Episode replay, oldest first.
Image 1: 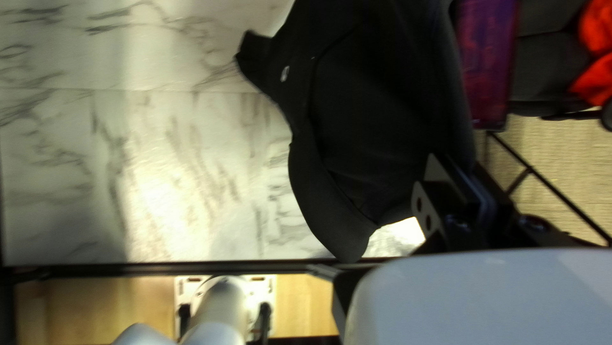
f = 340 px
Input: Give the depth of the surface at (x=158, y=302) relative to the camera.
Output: 66 cm
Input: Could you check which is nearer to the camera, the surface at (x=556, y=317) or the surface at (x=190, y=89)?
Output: the surface at (x=556, y=317)
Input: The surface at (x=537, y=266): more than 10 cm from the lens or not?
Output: no
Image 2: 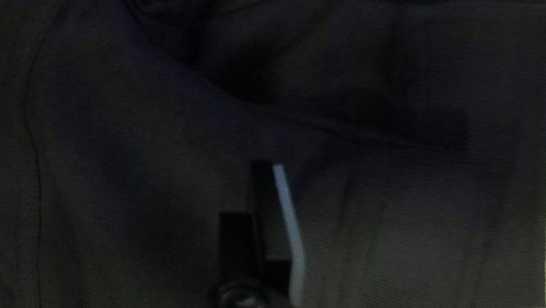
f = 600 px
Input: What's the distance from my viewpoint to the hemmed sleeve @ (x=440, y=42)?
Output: 16 cm
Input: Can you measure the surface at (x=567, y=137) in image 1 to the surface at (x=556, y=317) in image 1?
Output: 196 cm
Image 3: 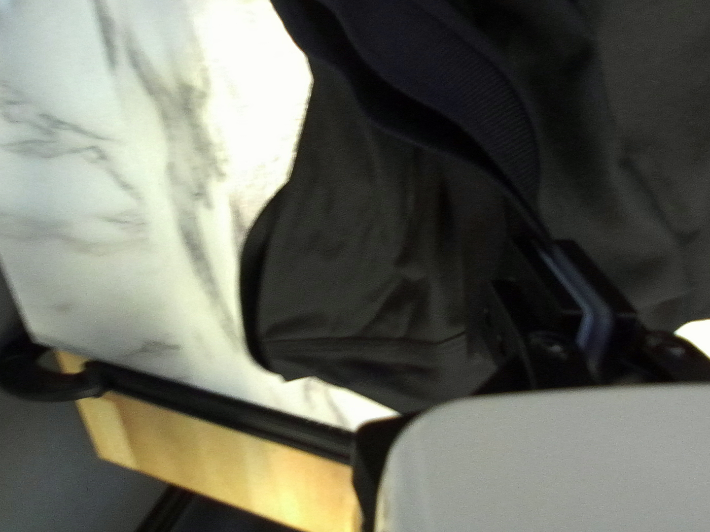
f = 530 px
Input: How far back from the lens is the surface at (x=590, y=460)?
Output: 7 cm
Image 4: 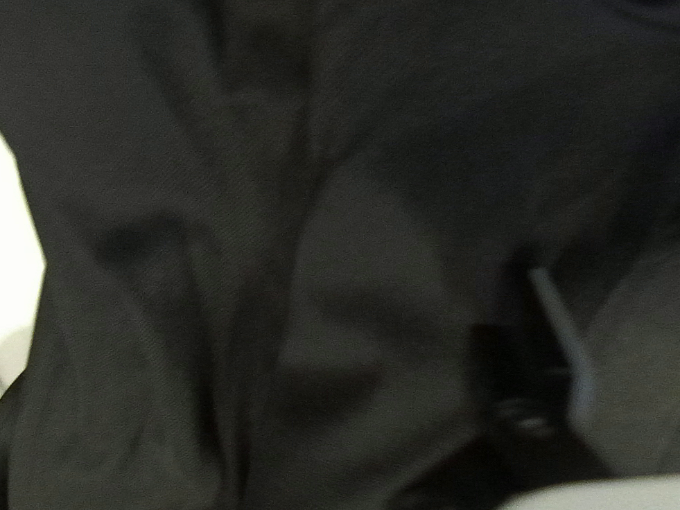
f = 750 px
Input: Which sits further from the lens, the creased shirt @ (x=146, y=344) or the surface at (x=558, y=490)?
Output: the creased shirt @ (x=146, y=344)
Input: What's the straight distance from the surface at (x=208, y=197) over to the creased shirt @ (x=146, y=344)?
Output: 5 cm
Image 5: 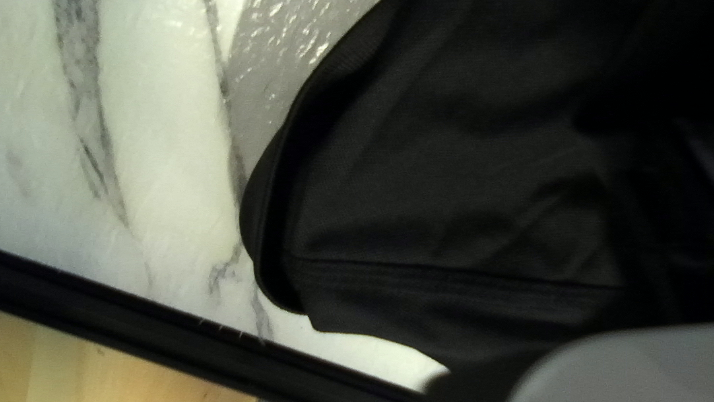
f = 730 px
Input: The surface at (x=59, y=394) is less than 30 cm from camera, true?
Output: no
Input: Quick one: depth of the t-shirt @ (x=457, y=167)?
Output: 20 cm
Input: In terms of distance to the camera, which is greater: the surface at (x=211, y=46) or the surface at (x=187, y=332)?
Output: the surface at (x=187, y=332)
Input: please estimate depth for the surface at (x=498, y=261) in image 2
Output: 17 cm
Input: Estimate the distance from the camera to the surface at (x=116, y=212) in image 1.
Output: 62 cm
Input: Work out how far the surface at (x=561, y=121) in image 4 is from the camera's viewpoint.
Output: 15 cm
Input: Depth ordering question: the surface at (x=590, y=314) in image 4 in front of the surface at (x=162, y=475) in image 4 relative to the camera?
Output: yes
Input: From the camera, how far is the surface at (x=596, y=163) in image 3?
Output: 20 cm
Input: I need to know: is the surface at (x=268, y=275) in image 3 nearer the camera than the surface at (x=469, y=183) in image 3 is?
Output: no
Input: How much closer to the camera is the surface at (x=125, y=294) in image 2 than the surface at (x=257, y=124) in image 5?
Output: 5 cm
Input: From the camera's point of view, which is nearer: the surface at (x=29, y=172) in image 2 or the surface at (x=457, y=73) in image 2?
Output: the surface at (x=457, y=73) in image 2
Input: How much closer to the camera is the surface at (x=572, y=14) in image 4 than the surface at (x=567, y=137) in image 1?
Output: 147 cm
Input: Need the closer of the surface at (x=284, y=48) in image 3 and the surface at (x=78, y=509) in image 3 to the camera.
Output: the surface at (x=284, y=48) in image 3
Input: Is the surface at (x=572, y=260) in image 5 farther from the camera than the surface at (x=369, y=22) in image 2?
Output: yes
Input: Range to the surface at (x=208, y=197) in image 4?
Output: 20 cm
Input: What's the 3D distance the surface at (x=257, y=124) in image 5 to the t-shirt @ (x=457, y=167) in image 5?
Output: 8 cm
